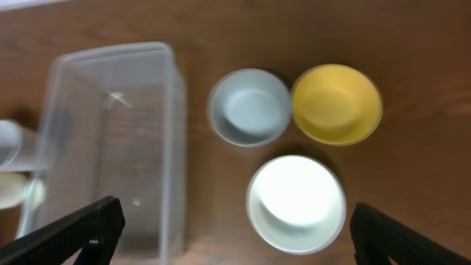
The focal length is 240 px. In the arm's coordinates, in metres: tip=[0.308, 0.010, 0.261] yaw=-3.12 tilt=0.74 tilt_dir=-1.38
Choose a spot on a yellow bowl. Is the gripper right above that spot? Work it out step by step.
Yellow bowl: at (337, 105)
Spot straight below the gripper: (262, 209)
Error right in the picture ≈ 0.119 m
Error up in the picture ≈ 0.153 m
Picture right, in the arm's axes = (cos(yaw), sin(yaw)) = (cos(-3.12), sin(-3.12)) = (-1.000, -0.022)
Picture up, in the arm's axes = (-sin(yaw), cos(yaw)) = (0.022, -1.000)
Move = error right · picture right + error up · picture up = 0.119 · (-1.000, -0.022) + 0.153 · (0.022, -1.000) = (-0.116, -0.156) m
New position = tip + move = (0.308, 0.010) + (-0.116, -0.156) = (0.192, -0.146) m
Distance to move = √((-0.116)² + (-0.156)²) = 0.194 m
Lined up (within 0.02 m)? 0.194 ≥ 0.02, so no
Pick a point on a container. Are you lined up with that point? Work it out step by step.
Container: at (113, 125)
Spot straight below the gripper: (262, 209)
Error right in the picture ≈ -0.259 m
Error up in the picture ≈ 0.139 m
Picture right, in the arm's axes = (cos(yaw), sin(yaw)) = (cos(-3.12), sin(-3.12)) = (-1.000, -0.022)
Picture up, in the arm's axes = (-sin(yaw), cos(yaw)) = (0.022, -1.000)
Move = error right · picture right + error up · picture up = -0.259 · (-1.000, -0.022) + 0.139 · (0.022, -1.000) = (0.262, -0.133) m
New position = tip + move = (0.308, 0.010) + (0.262, -0.133) = (0.570, -0.123) m
Distance to move = √(0.262² + (-0.133)²) = 0.294 m
Lined up (within 0.02 m)? 0.294 ≥ 0.02, so no
